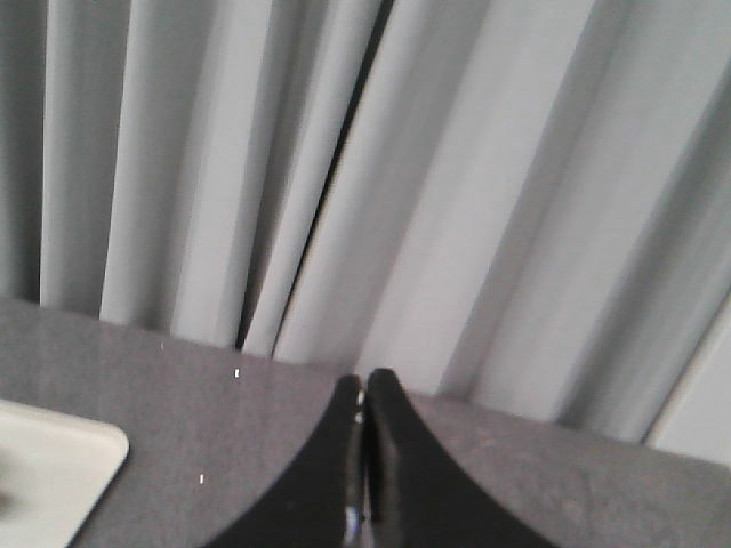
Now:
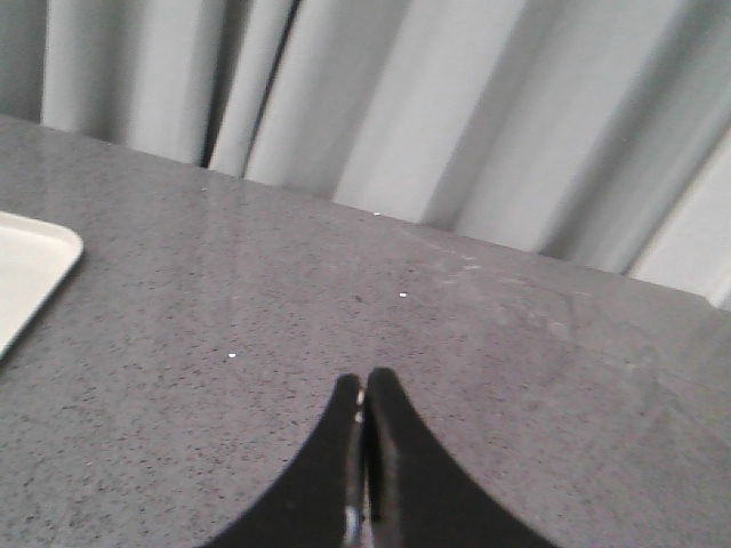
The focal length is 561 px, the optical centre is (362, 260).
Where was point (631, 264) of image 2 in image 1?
[648, 432]
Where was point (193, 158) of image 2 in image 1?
[229, 341]
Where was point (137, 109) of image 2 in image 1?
[183, 301]
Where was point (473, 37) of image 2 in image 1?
[472, 238]
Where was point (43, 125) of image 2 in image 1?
[101, 319]
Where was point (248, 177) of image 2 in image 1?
[277, 357]
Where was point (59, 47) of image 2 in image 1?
[121, 256]
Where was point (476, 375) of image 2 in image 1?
out of view
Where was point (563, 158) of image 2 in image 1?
[566, 336]
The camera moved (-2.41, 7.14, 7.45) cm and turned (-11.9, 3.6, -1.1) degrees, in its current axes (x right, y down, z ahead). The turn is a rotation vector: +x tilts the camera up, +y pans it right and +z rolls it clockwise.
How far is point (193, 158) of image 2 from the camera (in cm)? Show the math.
Same point in image 1: (229, 341)
Lens distortion: small
Without the rotation = (229, 341) rotated by (11.9, -3.6, 1.1) degrees = (192, 221)
Parallax in y = 221 - 158 = 63 px
Pixels from centre = 221 - 260 = -39 px
Depth = (focal length · move down - pixels from centre · move ahead) / parallax = (561 · 7.14 - (-39) · 7.45) / 63 = (4005.54 - (-290.55)) / 63 = 4296.09 / 63 = 68.2 cm
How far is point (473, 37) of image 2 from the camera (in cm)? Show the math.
Same point in image 1: (472, 238)
Lens distortion: small
Without the rotation = (472, 238) rotated by (11.9, -3.6, 1.1) degrees = (440, 121)
Parallax in y = 121 - 37 = 84 px
Pixels from centre = 121 - 260 = -139 px
Depth = (focal length · move down - pixels from centre · move ahead) / parallax = (561 · 7.14 - (-139) · 7.45) / 84 = (4005.54 - (-1035.55)) / 84 = 5041.09 / 84 = 60.0 cm
